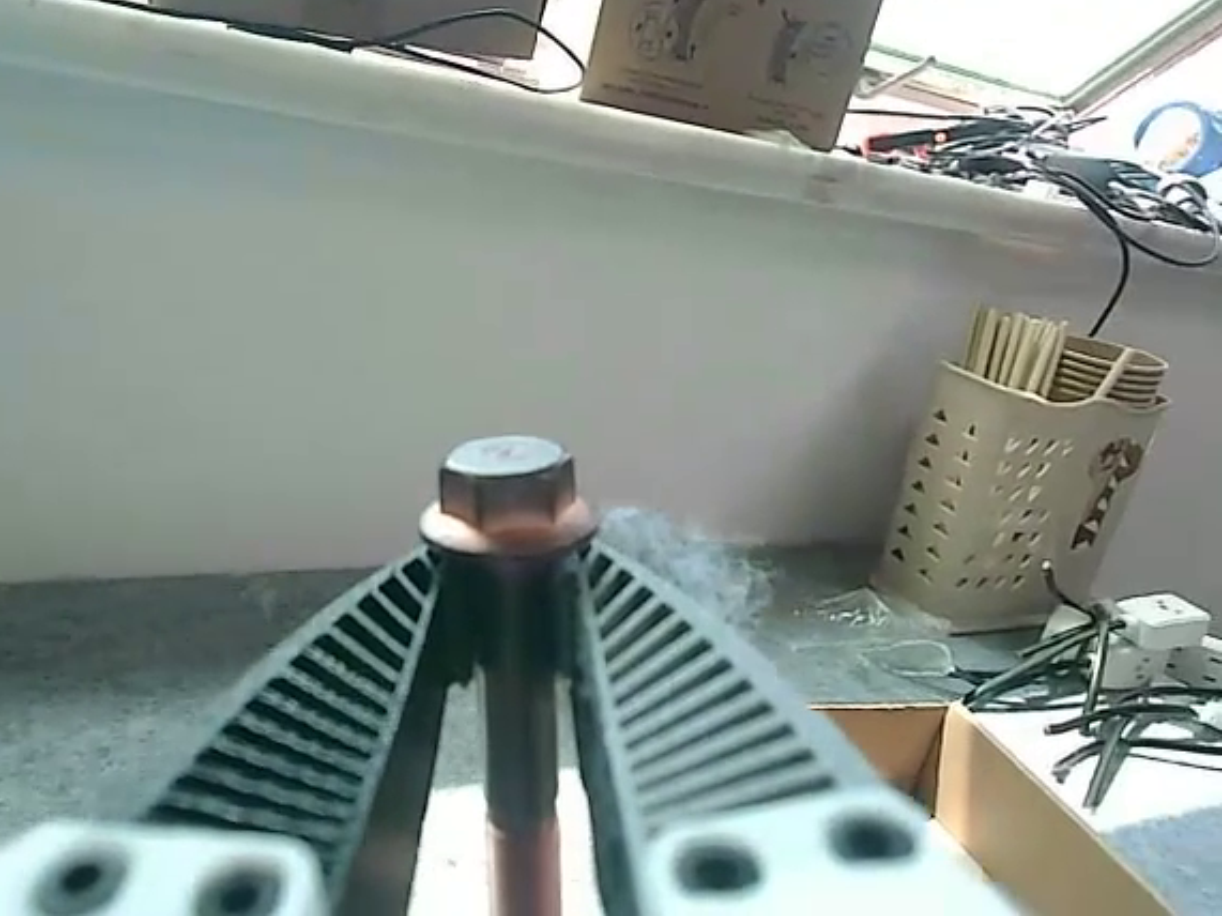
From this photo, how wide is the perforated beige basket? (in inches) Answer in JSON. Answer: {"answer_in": 5.7}
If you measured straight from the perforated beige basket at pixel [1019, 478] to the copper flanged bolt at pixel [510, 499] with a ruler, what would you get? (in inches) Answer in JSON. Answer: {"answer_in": 22.0}
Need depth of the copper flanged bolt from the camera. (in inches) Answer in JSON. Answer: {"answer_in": 4.7}
